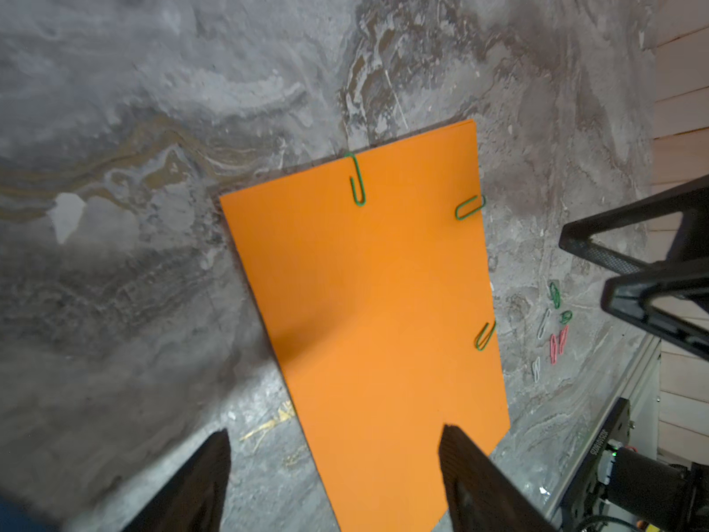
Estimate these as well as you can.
Quick sanity check: is the orange document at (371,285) closer than 3 centimeters to the end effector tips? Reply YES or NO.
=> NO
How deep is the green clip at (481,348) relative to the fingertips, in the gripper's pointing direction in centimetres?
=> 9.3 centimeters
Which way and how far, horizontally and vertically, to line the fingers up with the green paperclip at (474,196) in centimetres?
=> 8.4 centimeters to the right, 4.5 centimeters up
Would a move to the left bring the gripper in line with the green clip at (481,348)? Reply YES or NO.
=> NO
